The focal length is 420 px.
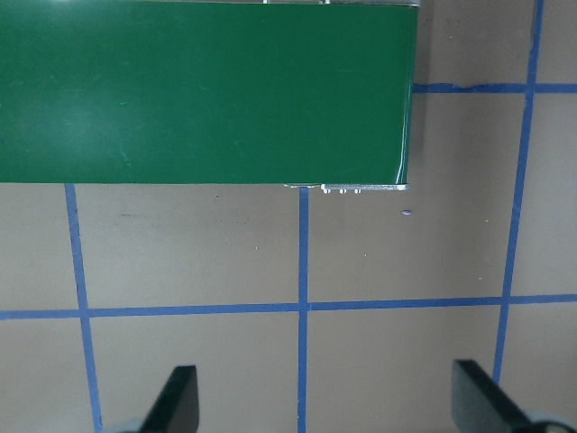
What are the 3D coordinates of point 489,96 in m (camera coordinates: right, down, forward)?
(0.207, -0.125, 0.435)

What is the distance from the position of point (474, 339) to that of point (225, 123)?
0.385 m

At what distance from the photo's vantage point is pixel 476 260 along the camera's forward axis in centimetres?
47.6

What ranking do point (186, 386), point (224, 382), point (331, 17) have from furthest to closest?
point (224, 382) > point (331, 17) > point (186, 386)

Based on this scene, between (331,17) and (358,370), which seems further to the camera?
(358,370)

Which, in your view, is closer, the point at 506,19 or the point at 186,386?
the point at 186,386

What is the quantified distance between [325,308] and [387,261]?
0.289 ft

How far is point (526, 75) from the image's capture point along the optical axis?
1.419 feet

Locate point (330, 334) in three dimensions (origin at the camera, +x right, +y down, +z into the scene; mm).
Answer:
(45, 138, 488)

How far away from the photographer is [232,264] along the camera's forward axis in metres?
0.461

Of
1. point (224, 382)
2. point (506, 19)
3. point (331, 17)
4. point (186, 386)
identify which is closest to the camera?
point (186, 386)

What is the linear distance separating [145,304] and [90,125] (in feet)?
0.681

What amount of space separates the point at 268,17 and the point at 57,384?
46.2cm

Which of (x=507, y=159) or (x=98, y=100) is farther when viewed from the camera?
(x=507, y=159)

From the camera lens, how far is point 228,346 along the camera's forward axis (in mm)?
484

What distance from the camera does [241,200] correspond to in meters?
0.446

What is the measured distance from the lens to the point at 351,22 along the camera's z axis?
35.0 cm

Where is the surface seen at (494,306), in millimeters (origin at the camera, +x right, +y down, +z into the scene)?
(239, 107, 491)

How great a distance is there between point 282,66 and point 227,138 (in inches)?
3.06

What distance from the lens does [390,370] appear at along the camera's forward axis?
1.650 feet

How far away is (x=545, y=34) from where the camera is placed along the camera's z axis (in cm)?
42.4

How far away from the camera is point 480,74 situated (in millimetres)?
429

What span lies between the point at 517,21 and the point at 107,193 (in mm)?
456
